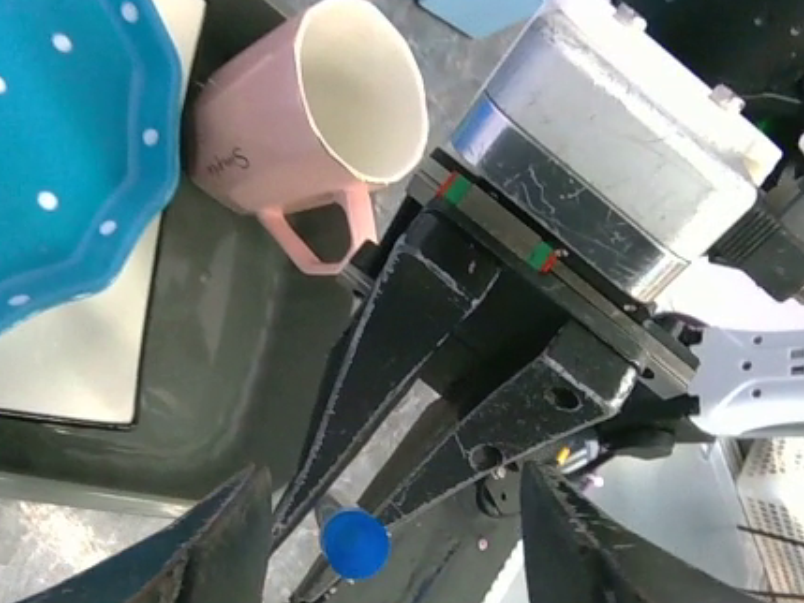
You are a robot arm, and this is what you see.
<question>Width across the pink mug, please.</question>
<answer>9.2 centimeters.</answer>
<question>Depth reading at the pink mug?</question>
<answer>30.8 centimeters.</answer>
